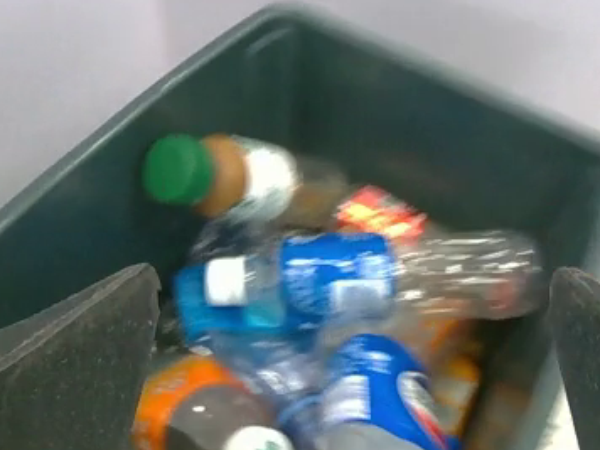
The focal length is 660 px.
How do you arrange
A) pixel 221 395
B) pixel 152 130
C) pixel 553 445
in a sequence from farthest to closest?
1. pixel 553 445
2. pixel 152 130
3. pixel 221 395

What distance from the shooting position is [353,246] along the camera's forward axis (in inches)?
16.64

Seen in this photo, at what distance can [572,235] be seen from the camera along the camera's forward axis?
0.399 meters

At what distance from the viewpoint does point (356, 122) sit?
0.494 meters

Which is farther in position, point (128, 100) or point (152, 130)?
point (128, 100)

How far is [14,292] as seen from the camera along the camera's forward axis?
356 millimetres

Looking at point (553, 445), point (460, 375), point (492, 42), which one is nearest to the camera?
point (460, 375)

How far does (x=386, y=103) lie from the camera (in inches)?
18.34

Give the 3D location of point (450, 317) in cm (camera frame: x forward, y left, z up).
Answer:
(43.1, -10.0, -6.1)

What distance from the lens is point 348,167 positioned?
0.532 meters

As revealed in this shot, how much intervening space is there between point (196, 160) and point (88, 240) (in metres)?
0.075

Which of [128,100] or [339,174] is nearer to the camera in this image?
[339,174]

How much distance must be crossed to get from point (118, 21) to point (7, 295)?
12.28 inches

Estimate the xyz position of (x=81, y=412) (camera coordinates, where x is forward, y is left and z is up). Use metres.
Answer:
(0.119, 0.037, -0.032)

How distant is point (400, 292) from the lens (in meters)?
0.421

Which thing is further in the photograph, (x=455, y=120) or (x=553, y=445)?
(x=553, y=445)

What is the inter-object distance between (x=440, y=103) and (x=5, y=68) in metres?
0.304

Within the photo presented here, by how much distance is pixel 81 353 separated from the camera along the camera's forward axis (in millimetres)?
118

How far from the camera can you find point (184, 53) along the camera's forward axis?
66.1 cm

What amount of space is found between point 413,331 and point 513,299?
2.89 inches

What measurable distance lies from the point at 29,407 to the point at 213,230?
37.4cm

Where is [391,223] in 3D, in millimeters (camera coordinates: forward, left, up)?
(484, -68, 1)

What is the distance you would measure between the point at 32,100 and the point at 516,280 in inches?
14.96
